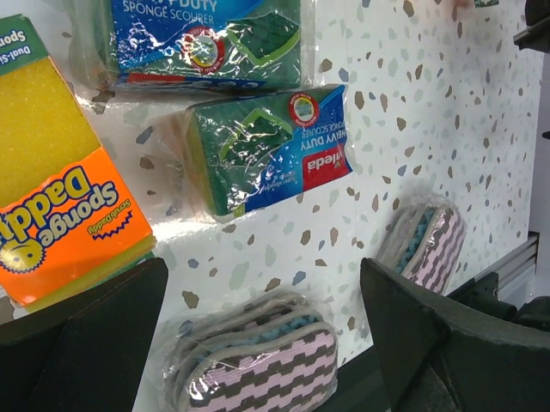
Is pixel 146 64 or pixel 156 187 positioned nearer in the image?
pixel 146 64

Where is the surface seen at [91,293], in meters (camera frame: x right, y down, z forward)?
(-0.057, 0.026, 0.100)

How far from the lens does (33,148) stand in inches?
5.83

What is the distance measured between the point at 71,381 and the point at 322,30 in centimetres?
32.4

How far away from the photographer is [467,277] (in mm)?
559

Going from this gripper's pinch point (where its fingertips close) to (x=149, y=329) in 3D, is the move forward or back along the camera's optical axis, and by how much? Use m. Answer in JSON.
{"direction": "back", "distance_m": 0.021}

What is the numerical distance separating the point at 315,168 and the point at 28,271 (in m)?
0.178

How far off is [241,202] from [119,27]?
4.49 inches

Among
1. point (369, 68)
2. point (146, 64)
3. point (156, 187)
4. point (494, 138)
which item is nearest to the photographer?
point (146, 64)

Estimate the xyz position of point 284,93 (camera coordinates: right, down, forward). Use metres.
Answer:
(0.003, -0.077, 0.224)

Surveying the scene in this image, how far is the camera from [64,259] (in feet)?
0.525

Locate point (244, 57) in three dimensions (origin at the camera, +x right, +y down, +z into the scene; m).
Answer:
(-0.022, -0.092, 0.202)

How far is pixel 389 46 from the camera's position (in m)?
0.366

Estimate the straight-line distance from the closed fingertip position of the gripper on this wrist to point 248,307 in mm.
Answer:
174

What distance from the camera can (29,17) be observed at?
191 millimetres

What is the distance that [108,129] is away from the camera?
22.2cm

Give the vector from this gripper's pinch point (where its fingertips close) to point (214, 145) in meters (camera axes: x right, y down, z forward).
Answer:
(-0.031, -0.062, 0.052)

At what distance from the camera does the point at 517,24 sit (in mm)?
525

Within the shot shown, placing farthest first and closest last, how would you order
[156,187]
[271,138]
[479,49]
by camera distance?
[479,49] > [156,187] > [271,138]

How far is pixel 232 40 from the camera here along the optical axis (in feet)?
0.640

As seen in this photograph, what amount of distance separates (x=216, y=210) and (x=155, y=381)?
0.531 feet

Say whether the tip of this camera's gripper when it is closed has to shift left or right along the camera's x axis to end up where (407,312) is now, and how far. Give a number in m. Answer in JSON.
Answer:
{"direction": "right", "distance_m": 0.045}

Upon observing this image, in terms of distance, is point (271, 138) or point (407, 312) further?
point (271, 138)

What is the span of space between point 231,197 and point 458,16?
419mm

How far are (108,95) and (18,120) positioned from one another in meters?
0.083

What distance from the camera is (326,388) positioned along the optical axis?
31.1 centimetres

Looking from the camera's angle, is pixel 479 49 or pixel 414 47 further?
pixel 479 49
